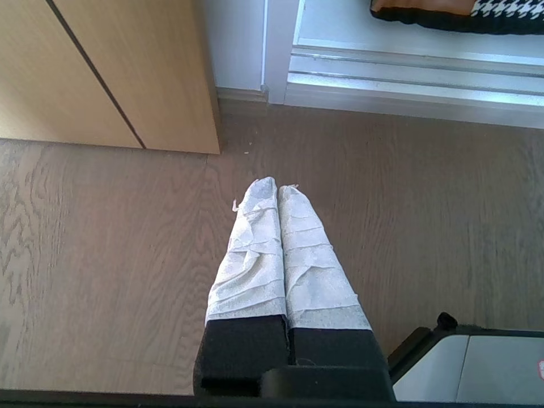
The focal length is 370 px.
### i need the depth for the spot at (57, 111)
62.7 cm.

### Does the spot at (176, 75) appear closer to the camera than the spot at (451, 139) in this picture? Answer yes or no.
Yes.

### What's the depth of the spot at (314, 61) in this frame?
80.0 cm.

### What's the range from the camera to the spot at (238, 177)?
79.2 cm.

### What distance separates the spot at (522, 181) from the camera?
84.0 cm.

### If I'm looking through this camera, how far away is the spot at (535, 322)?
75.6 cm.

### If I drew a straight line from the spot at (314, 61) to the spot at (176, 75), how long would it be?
38.3 cm.

